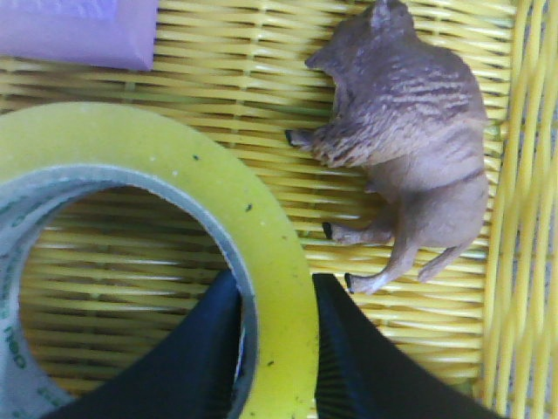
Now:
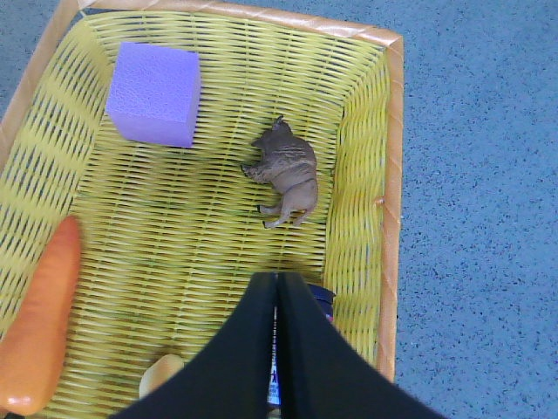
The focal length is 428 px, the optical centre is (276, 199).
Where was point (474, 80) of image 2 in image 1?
out of view
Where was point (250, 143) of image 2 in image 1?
[302, 56]
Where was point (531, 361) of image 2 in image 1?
out of view
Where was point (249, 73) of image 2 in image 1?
out of view
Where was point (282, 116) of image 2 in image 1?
out of view
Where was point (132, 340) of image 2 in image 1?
out of view
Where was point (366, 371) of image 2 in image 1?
on the gripper
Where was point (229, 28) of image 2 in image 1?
out of view
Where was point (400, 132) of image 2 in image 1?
out of view
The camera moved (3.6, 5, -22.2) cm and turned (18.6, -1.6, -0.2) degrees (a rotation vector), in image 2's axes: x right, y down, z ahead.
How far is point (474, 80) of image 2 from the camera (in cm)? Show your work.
Match in image 1: out of view, so can't triangulate
Depth ≈ 42.5 cm
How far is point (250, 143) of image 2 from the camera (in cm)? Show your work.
Match in image 1: (302, 56)
Lens distortion: small
With the camera's turn undone = (302, 56) rotated by (-18.6, 1.6, 0.2) degrees = (313, 200)
Shift in x = 313 - 250 = 63 px
Pixels from centre = 313 - 276 = 37 px
Depth = (focal length × move right - pixels from centre × move ahead) / shift = (428 × 3.6 - 37 × (-22.2)) / 63 = (1540.8 - (-821.4)) / 63 = 2362.2 / 63 = 37.5 cm
